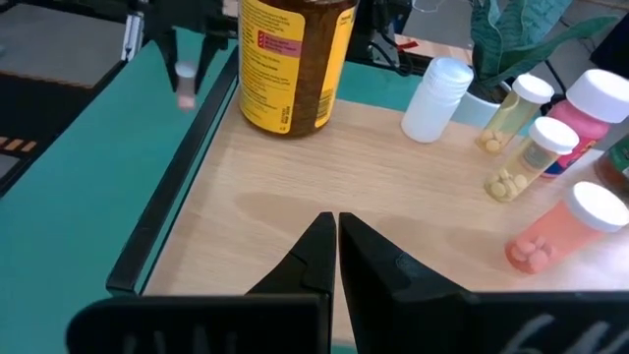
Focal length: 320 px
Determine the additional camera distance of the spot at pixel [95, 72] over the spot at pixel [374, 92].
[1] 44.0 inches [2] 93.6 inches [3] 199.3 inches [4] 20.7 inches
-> 1
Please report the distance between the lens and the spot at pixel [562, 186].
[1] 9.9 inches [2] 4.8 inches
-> 1
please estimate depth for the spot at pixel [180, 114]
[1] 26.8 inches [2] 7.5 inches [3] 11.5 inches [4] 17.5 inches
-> 4
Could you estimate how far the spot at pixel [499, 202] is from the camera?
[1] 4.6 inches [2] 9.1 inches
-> 2
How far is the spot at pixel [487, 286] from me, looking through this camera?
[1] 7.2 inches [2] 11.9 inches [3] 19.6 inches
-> 1
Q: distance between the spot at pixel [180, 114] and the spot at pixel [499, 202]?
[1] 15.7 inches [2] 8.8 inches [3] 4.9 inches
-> 1
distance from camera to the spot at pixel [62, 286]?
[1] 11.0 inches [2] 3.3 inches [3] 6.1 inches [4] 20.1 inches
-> 1
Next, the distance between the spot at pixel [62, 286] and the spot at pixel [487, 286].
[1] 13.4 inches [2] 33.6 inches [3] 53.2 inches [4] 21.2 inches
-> 1
